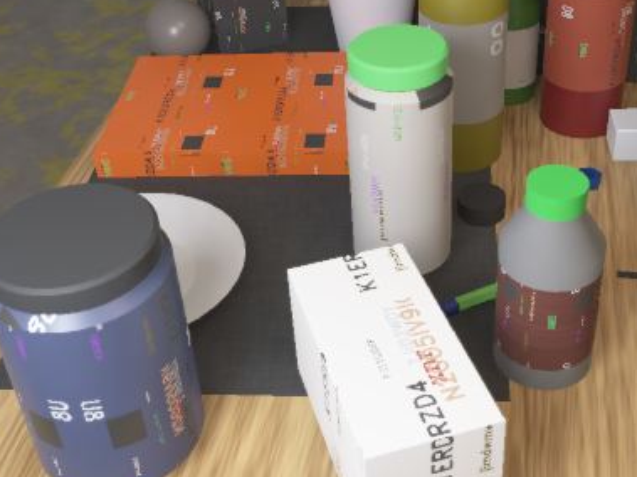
(1) Which of the surface at (439, 251) and the bottle at (548, 283) is at the front, depth-wise?
Solution: bottle at (548, 283)
(2) Which of the box at (397, 402) and the surface at (83, 29) is at the front, depth-wise?
Solution: box at (397, 402)
(3) Which of the surface at (202, 286) and the surface at (360, 424) is at the front, depth-wise?
Solution: surface at (360, 424)
